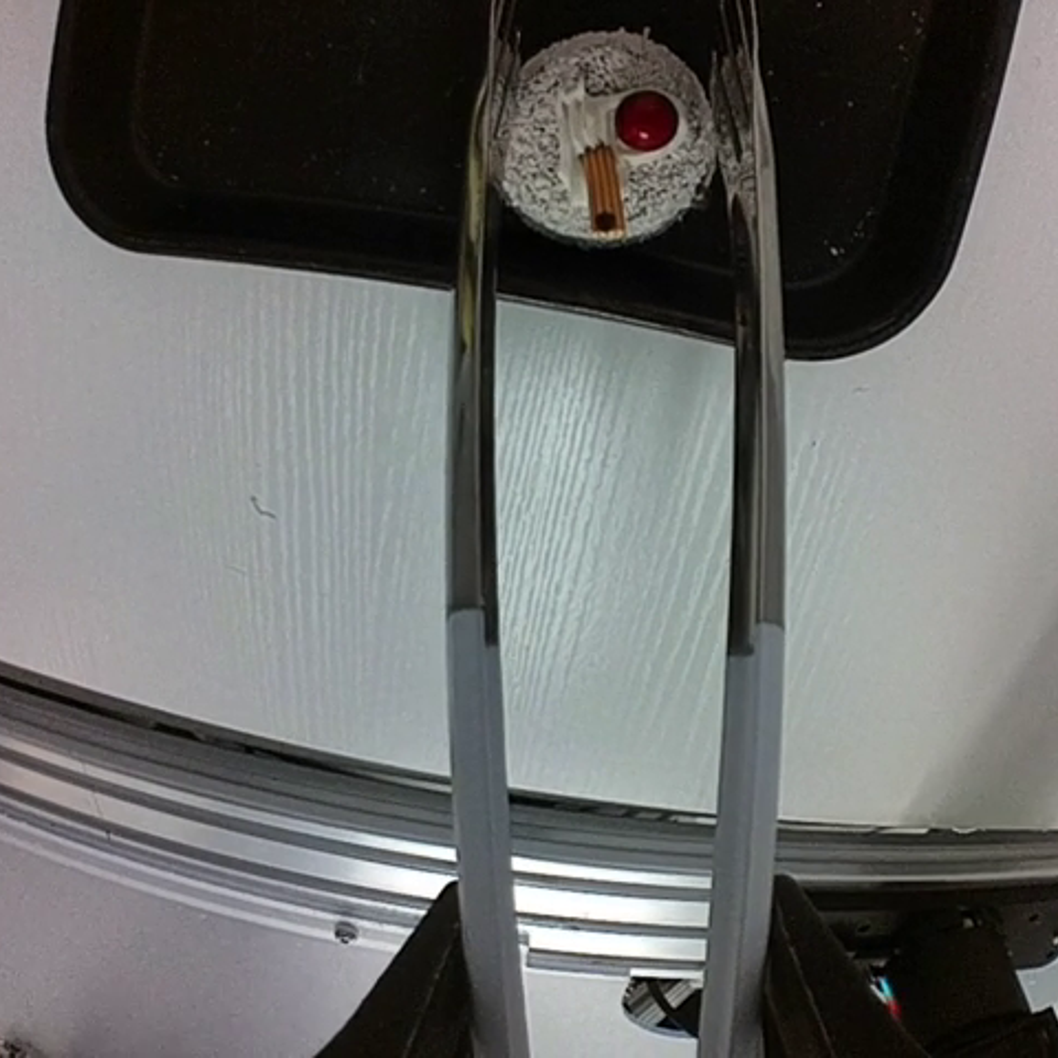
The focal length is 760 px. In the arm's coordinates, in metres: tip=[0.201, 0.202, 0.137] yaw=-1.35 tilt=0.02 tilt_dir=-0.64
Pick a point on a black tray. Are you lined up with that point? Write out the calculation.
Black tray: at (223, 133)
Going straight down, the gripper lands at: (612, 496)
Error right in the image ≈ -0.104 m
Error up in the image ≈ 0.115 m
Image right, in the arm's axes = (cos(yaw), sin(yaw)) = (cos(-1.35), sin(-1.35)) = (0.219, -0.976)
Image up, in the arm's axes = (-sin(yaw), cos(yaw)) = (0.976, 0.219)
Move = error right × image right + error up × image up = -0.104 × (0.219, -0.976) + 0.115 × (0.976, 0.219) = (0.089, 0.127) m
Goal = tip + move = (0.201, 0.202) + (0.089, 0.127) = (0.290, 0.329) m
Length of the move = √(0.089² + 0.127²) = 0.155 m
Lined up (within 0.02 m)? 0.155 ≥ 0.02, so no
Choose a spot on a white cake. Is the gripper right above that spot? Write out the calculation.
White cake: at (598, 139)
Going straight down, the gripper lands at: (612, 496)
Error right in the image ≈ -0.001 m
Error up in the image ≈ 0.099 m
Image right, in the arm's axes = (cos(yaw), sin(yaw)) = (cos(-1.35), sin(-1.35)) = (0.219, -0.976)
Image up, in the arm's axes = (-sin(yaw), cos(yaw)) = (0.976, 0.219)
Move = error right × image right + error up × image up = -0.001 × (0.219, -0.976) + 0.099 × (0.976, 0.219) = (0.096, 0.023) m
Goal = tip + move = (0.201, 0.202) + (0.096, 0.023) = (0.297, 0.225) m
Length of the move = √(0.096² + 0.023²) = 0.099 m
Lined up (within 0.02 m)? 0.099 ≥ 0.02, so no
